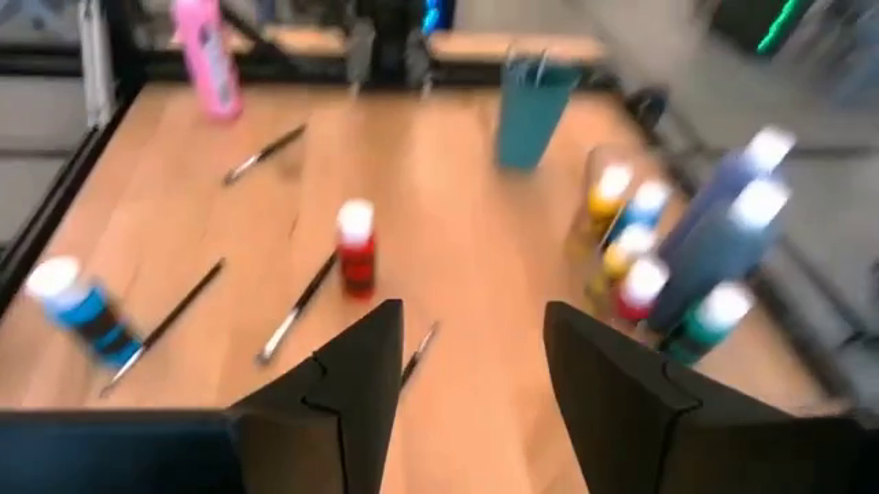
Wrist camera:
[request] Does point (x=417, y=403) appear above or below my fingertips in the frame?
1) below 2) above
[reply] 1) below
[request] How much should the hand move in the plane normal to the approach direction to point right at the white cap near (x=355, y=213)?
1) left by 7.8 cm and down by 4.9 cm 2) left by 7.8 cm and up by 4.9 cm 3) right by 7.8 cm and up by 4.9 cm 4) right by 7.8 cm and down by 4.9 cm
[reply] 1) left by 7.8 cm and down by 4.9 cm
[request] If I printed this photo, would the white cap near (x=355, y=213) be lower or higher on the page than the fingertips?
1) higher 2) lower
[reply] 1) higher
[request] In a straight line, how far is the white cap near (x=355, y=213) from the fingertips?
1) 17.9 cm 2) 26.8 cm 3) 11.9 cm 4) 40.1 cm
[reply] 2) 26.8 cm
